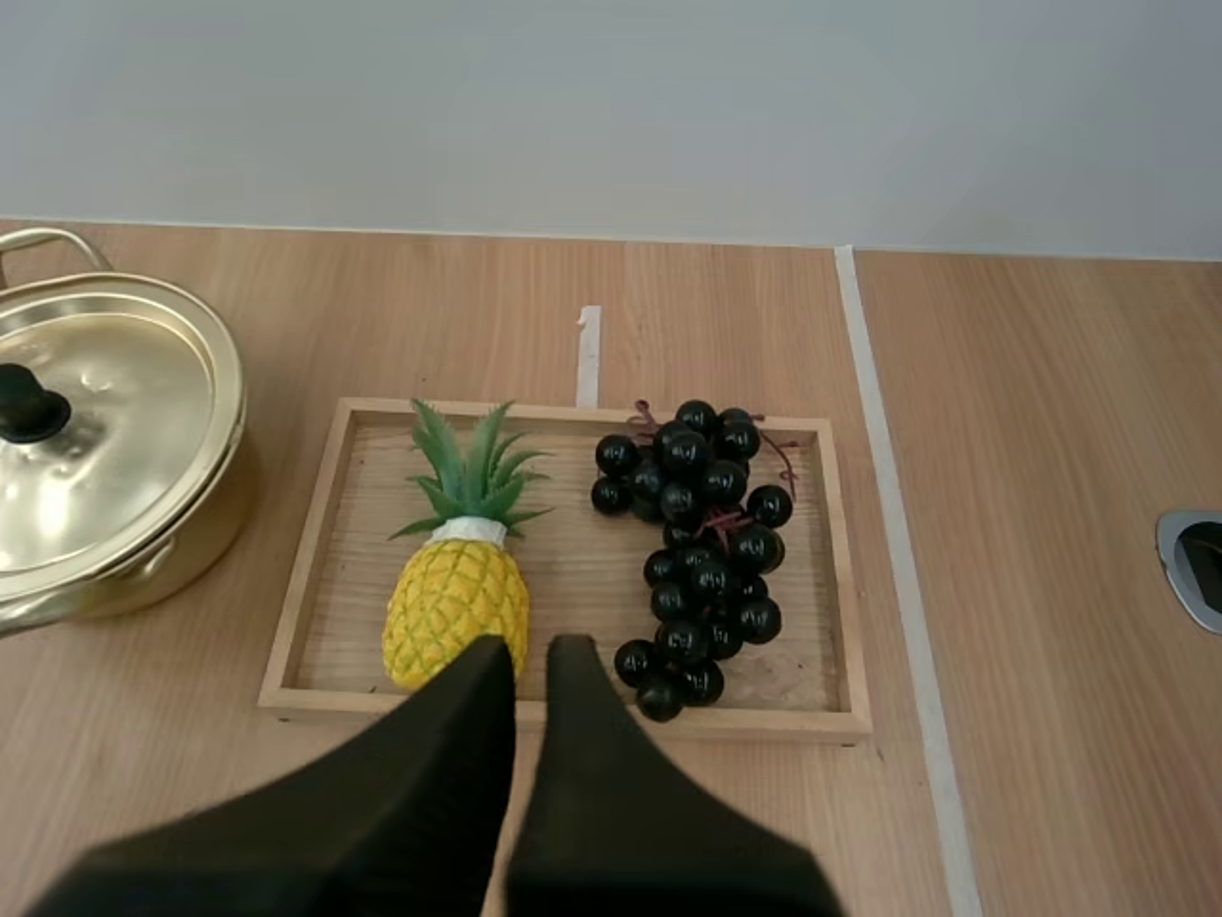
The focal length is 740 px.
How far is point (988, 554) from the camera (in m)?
0.38
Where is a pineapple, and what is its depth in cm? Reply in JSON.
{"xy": [461, 591], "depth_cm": 29.4}
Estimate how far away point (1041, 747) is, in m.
0.33
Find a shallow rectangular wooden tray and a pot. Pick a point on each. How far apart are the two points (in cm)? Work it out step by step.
Shallow rectangular wooden tray: at (795, 688), depth ≈ 33.4 cm
Pot: at (125, 459), depth ≈ 31.1 cm
Difference across the image ≈ 30.7 cm
Depth difference = 33.4 - 31.1 = 2.3 cm
Straight-line distance = sqrt(difference across the image^2 + depth difference^2) = sqrt(30.7^2 + 2.3^2) = 30.8 cm
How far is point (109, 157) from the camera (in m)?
0.44
